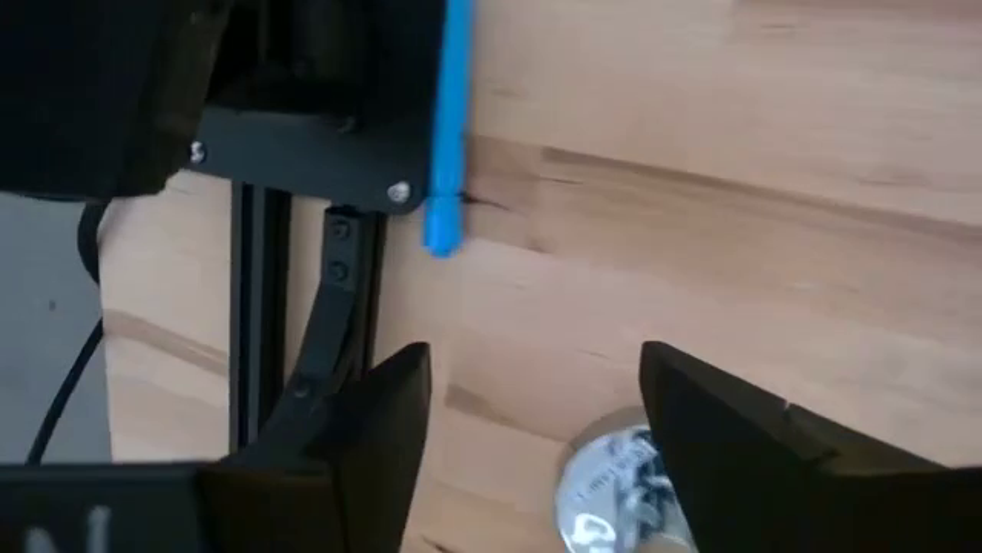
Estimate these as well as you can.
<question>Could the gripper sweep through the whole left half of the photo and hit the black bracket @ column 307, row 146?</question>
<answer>Yes</answer>
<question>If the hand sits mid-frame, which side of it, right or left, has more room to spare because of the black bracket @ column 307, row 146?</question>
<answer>Right</answer>
